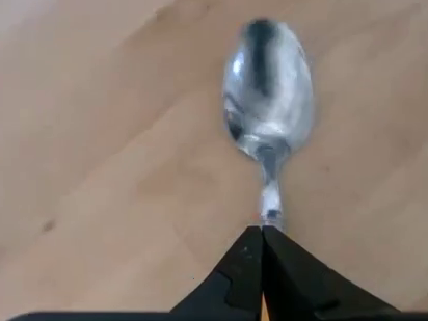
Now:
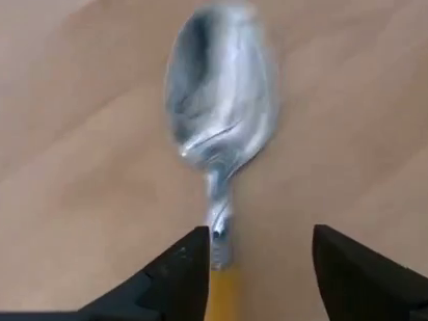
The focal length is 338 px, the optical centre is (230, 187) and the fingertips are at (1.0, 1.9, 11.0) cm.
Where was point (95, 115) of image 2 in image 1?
[161, 117]
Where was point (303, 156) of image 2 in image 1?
[341, 145]
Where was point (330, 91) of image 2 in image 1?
[360, 87]
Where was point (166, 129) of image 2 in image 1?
[223, 124]
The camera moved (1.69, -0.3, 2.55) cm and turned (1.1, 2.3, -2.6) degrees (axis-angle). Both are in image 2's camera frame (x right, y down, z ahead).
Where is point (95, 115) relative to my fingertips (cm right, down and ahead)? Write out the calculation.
Match in image 1: (161, 117)
Lens distortion: small
Without the rotation = (161, 117) rotated by (-1.1, -2.3, 2.6) degrees = (150, 120)
Shift in x = 150 - 95 = 55 px
Pixels from centre = 150 - 230 = -80 px
Depth = (focal length × move right - pixels from centre × move ahead) / shift = (338 × 1.69 - (-80) × 2.55) / 55 = (571.22 - (-204)) / 55 = 775.22 / 55 = 14.1 cm
Right of the camera = (x - centre x) × depth / focal length = (95 - 230) × 14.1 / 338 = -5.6 cm
Down from the camera = (y - centre y) × depth / focal length = (115 - 187) × 14.1 / 338 = -3.0 cm
Offset = (right, down, depth) - fingertips = (-5.6, -3.0, 14.1) - (1.0, 1.9, 11.0) = (-6.6, -4.9, 3.1) cm
Would closing now pinch that exact spot? no
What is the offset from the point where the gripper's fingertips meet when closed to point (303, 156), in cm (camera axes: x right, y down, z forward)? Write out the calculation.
Match in image 1: (341, 145)
Lens distortion: small
Without the rotation = (341, 145) rotated by (-1.1, -2.3, 2.6) degrees = (328, 157)
Shift in x = 328 - 303 = 25 px
Pixels from centre = 328 - 230 = 98 px
Depth = (focal length × move right - pixels from centre × move ahead) / shift = (338 × 1.69 - 98 × 2.55) / 25 = (571.22 - 249.9) / 25 = 321.32 / 25 = 12.9 cm
Right of the camera = (x - centre x) × depth / focal length = (303 - 230) × 12.9 / 338 = 2.8 cm
Down from the camera = (y - centre y) × depth / focal length = (156 - 187) × 12.9 / 338 = -1.2 cm
Offset = (right, down, depth) - fingertips = (2.8, -1.2, 12.9) - (1.0, 1.9, 11.0) = (1.8, -3.1, 1.9) cm
Would closing now pinch that exact spot? no
